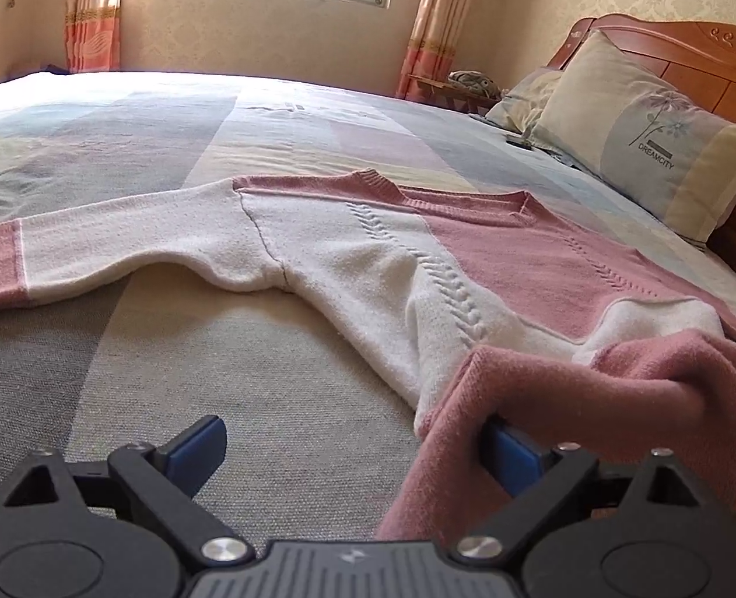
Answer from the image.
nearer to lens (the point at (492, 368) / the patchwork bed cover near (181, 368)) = point at (492, 368)
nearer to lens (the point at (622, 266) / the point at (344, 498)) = point at (344, 498)
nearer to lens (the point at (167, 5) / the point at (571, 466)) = point at (571, 466)
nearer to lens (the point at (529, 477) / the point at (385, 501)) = point at (529, 477)
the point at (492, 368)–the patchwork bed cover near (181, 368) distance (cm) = 14.0
